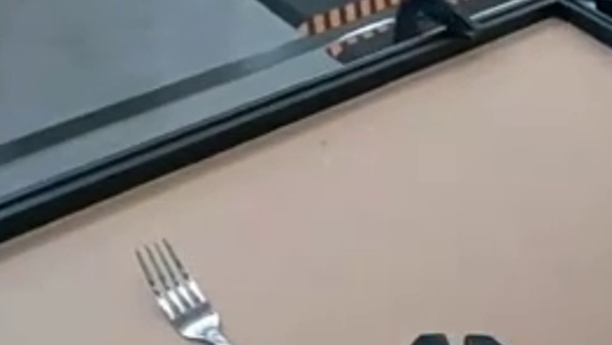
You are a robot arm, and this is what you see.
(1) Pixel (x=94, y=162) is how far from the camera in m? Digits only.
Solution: 0.554
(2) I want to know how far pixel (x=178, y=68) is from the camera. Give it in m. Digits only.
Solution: 2.186
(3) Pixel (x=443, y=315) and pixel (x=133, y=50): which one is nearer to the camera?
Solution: pixel (x=443, y=315)
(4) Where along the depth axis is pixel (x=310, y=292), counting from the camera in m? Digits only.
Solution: 0.492
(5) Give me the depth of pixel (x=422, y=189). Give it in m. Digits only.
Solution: 0.571
